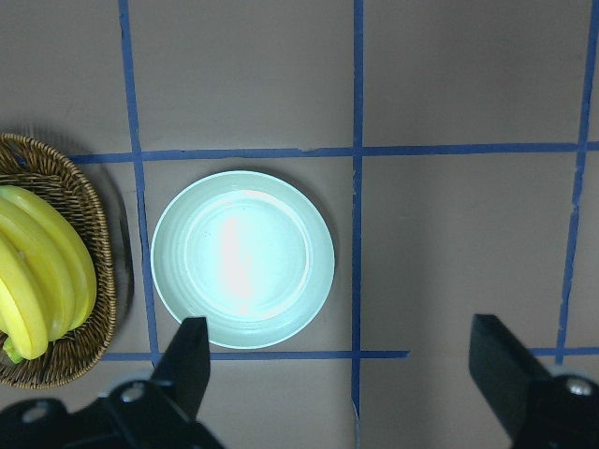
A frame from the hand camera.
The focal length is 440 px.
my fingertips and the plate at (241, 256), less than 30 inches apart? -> yes
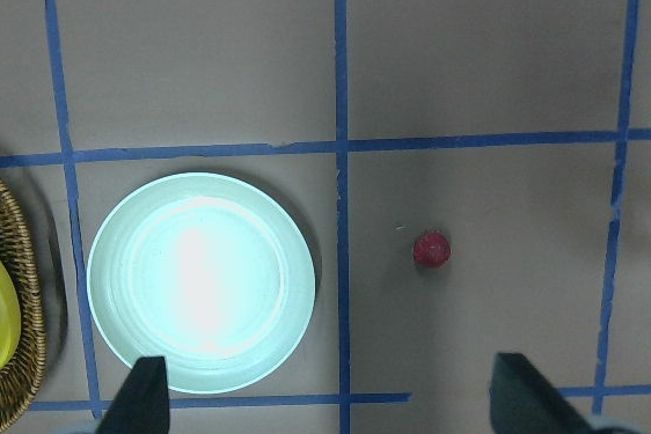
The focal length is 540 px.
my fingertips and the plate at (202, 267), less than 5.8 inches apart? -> no
